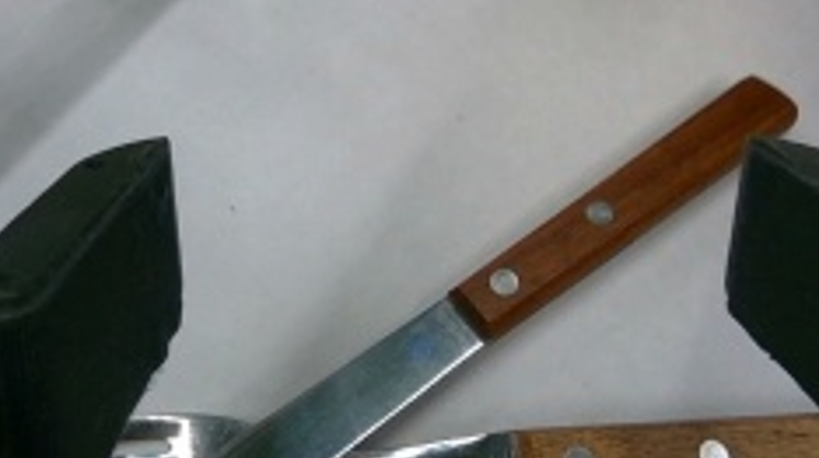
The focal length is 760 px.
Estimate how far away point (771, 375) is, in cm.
16.2
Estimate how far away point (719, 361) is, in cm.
16.2
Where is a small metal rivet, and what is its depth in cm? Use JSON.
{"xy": [712, 449], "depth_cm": 14.3}
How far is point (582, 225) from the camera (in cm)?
16.1
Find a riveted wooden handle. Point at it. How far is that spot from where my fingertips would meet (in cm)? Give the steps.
Where the fingertips would meet: pixel (459, 177), depth ≈ 11.4 cm
Riveted wooden handle: pixel (624, 204), depth ≈ 16.5 cm
Ahead = object depth − fingertip depth = 16.5 − 11.4 = 5.1 cm
Right of the fingertips ≈ 4.0 cm
Down from the fingertips ≈ 0.9 cm
Total distance = √(ahead² + right² + down²) = √(5.1² + 4.0² + 0.9²) = 6.5 cm
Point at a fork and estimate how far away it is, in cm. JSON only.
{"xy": [785, 456], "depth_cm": 14.4}
